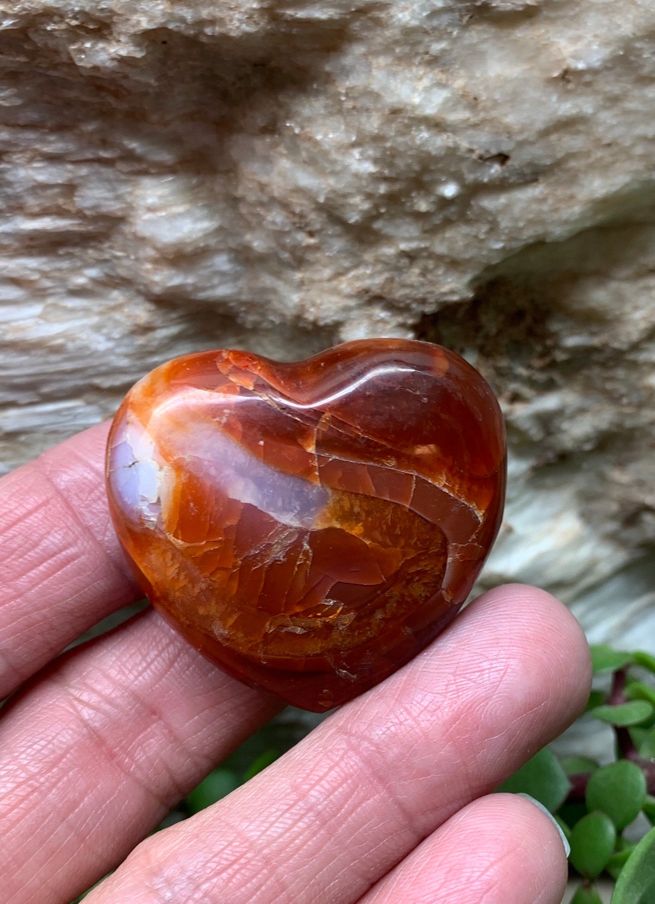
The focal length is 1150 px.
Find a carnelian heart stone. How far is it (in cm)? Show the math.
Location: (308, 507)
Endpoints: (118, 526), (503, 485)
Span in the image = sqrt((503 - 118)^2 + (526 - 485)^2) = 387 px
True span: about 4.6 cm
Distance from the camera = focal length * true span / span in the image = 1150 * 4.6 / 387 = 13.7 cm
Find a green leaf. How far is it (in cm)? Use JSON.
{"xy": [540, 780], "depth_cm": 15.6}
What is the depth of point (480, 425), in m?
0.139
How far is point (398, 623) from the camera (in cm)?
14.0
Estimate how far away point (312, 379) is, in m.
0.141
